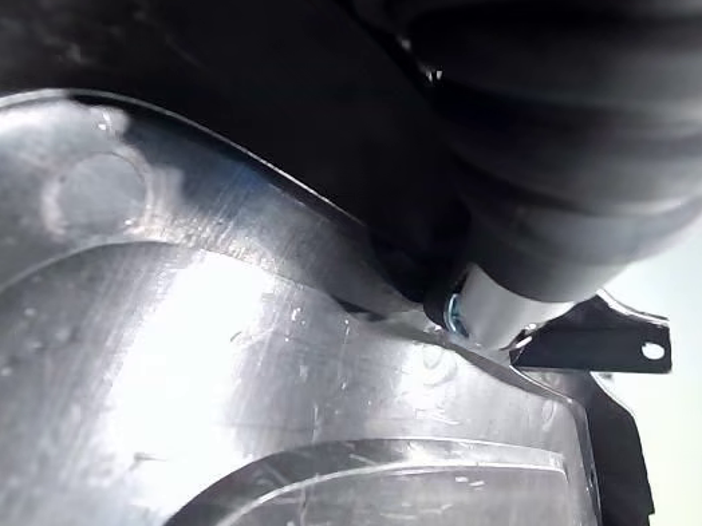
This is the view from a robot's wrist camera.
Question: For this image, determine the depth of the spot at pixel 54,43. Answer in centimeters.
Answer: Its depth is about 8.8 centimeters.

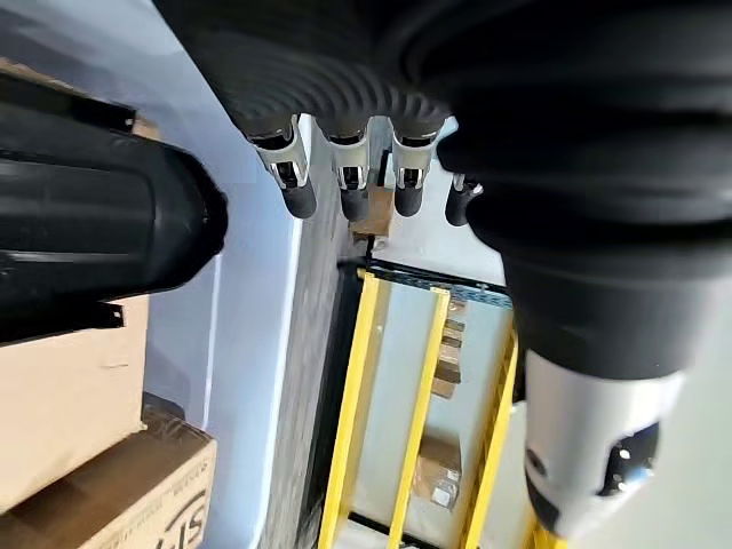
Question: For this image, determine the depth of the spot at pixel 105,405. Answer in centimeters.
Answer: Its depth is about 29.1 centimeters.

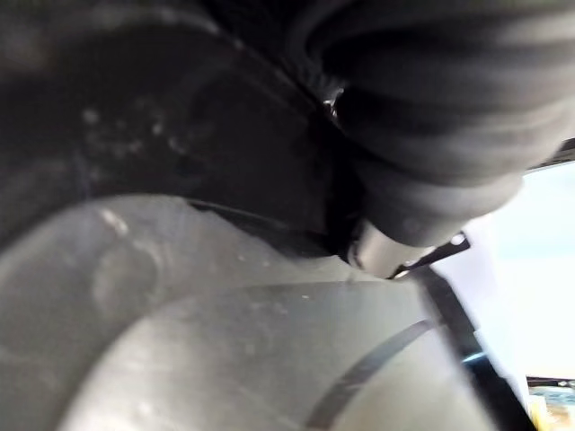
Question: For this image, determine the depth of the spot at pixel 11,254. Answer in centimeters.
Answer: Its depth is about 7.6 centimeters.

